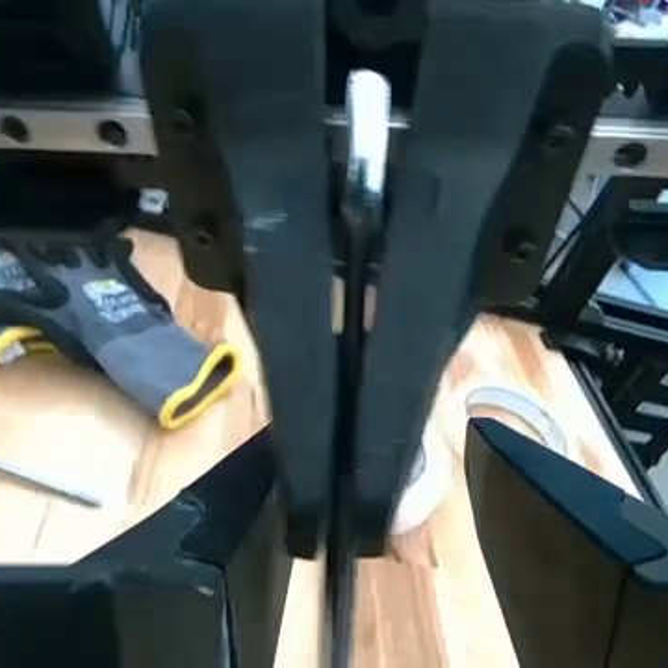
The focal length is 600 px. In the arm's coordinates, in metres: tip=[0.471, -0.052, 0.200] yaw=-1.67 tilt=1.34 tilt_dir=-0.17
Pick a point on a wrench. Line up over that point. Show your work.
Wrench: pixel (366, 140)
Spot straight below the gripper: (392, 444)
Error right in the picture ≈ -0.021 m
Error up in the picture ≈ 0.006 m
Picture right, in the arm's axes = (cos(yaw), sin(yaw)) = (cos(-1.67), sin(-1.67)) = (-0.099, -0.995)
Picture up, in the arm's axes = (-sin(yaw), cos(yaw)) = (0.995, -0.099)
Move = error right · picture right + error up · picture up = -0.021 · (-0.099, -0.995) + 0.006 · (0.995, -0.099) = (0.008, 0.020) m
New position = tip + move = (0.471, -0.052) + (0.008, 0.020) = (0.479, -0.032) m
Distance to move = √(0.008² + 0.020²) = 0.022 m
Lined up already (within 0.02 m)? 0.022 ≥ 0.02, so no
